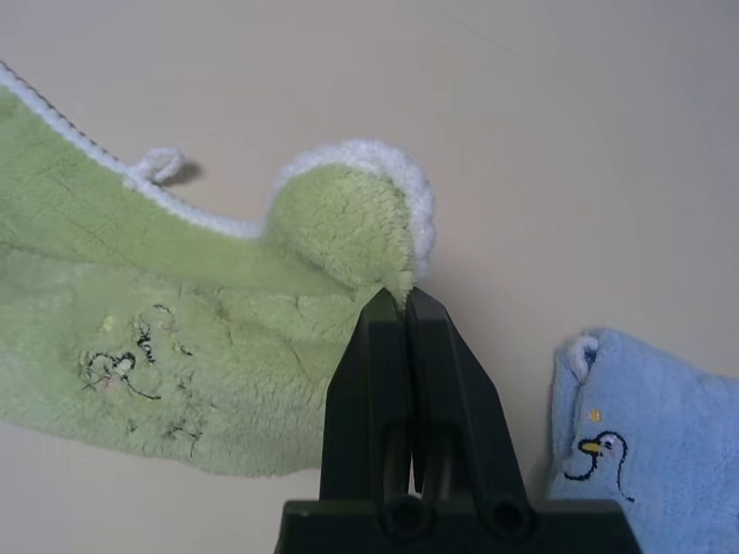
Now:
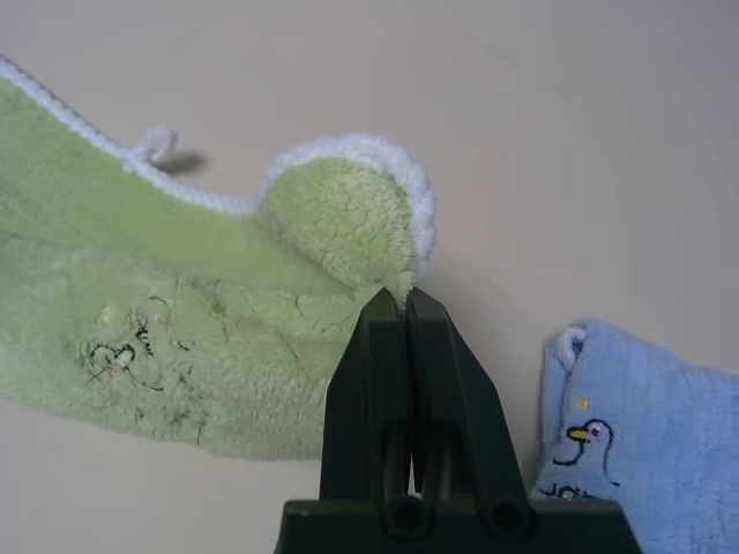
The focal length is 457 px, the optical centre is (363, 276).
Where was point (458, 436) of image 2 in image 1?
on the gripper
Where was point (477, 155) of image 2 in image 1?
[483, 158]
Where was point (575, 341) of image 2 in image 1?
[588, 350]
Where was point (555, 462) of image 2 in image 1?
[567, 476]
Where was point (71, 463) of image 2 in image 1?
[71, 479]
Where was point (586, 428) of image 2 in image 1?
[598, 441]
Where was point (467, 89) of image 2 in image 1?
[472, 91]
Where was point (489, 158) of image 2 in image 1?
[495, 162]
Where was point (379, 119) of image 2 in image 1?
[383, 123]
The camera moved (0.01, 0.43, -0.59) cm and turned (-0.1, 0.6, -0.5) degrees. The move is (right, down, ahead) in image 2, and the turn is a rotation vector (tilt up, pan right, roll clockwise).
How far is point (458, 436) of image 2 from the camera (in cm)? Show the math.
Same point in image 1: it moves with the camera, so can't triangulate
Depth by eye: about 7.8 cm
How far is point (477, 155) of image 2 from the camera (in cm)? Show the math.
Same point in image 1: (483, 158)
Lens distortion: small
With the camera's turn undone = (483, 158) rotated by (0.1, -0.6, 0.5) degrees = (479, 158)
Disparity in y = 158 - 155 = 3 px, too small to triangulate
Depth by eye: about 32.1 cm
